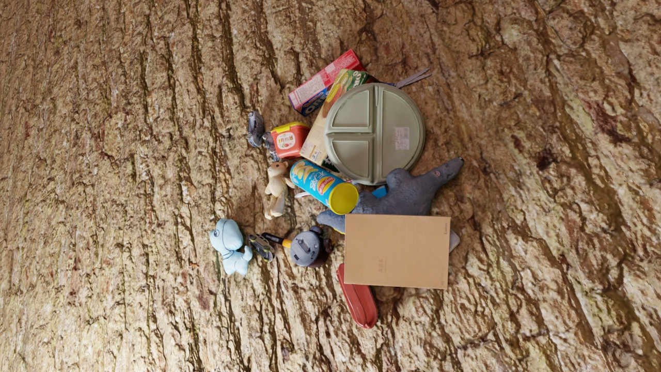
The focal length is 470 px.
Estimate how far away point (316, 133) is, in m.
1.103
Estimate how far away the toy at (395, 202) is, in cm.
102.2
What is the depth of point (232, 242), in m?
1.206
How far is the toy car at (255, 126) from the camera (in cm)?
130.4
